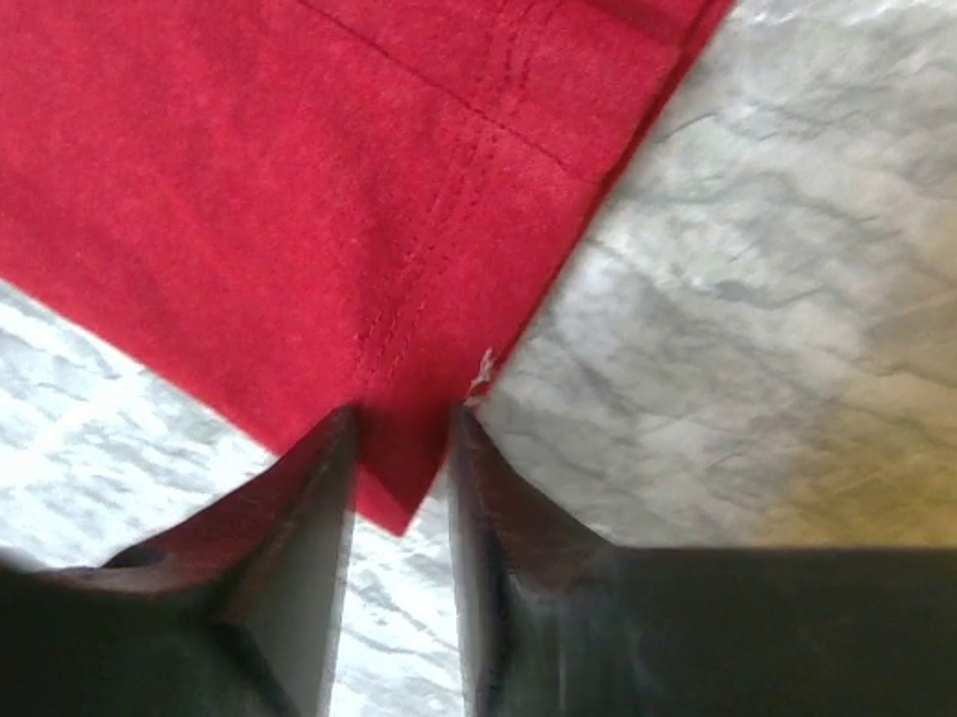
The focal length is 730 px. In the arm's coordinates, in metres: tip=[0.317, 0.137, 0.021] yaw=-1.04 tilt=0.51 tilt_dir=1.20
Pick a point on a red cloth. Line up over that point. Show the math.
Red cloth: pixel (298, 145)
Spot straight below the gripper: (413, 404)
Offset right in the picture ≈ -0.022 m
Offset up in the picture ≈ 0.053 m
Picture right, in the arm's axes = (cos(yaw), sin(yaw)) = (cos(-1.04), sin(-1.04)) = (0.506, -0.862)
Picture up, in the arm's axes = (-sin(yaw), cos(yaw)) = (0.862, 0.506)
Move = offset right × picture right + offset up × picture up = -0.022 × (0.506, -0.862) + 0.053 × (0.862, 0.506) = (0.035, 0.046) m
New position = tip + move = (0.317, 0.137) + (0.035, 0.046) = (0.352, 0.183) m
Length of the move = √(0.035² + 0.046²) = 0.058 m
Lined up to begin with (within 0.02 m)? 0.058 ≥ 0.02, so no
